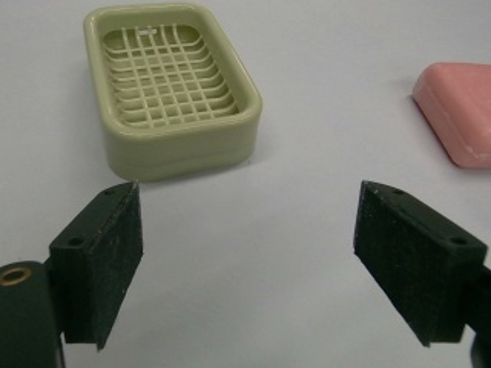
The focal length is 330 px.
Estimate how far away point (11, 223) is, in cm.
15.9
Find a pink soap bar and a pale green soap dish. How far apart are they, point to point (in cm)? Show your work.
Pink soap bar: pixel (482, 118), depth ≈ 19.7 cm
Pale green soap dish: pixel (180, 100), depth ≈ 20.3 cm
Gap in the image plane ≈ 18.1 cm
Depth gap = 20.3 − 19.7 = 0.6 cm
Straight-line distance = √(gap in the image plane² + depth gap²) = √(18.1² + 0.6²) = 18.1 cm
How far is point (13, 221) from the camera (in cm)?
16.0
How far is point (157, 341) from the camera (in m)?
0.14
